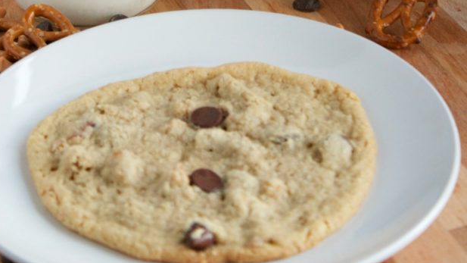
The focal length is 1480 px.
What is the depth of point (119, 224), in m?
0.55
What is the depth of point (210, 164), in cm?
58.1
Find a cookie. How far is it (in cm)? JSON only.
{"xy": [206, 165], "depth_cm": 58.0}
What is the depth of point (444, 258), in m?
0.57
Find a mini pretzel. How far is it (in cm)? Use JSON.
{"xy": [35, 32], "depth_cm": 67.4}
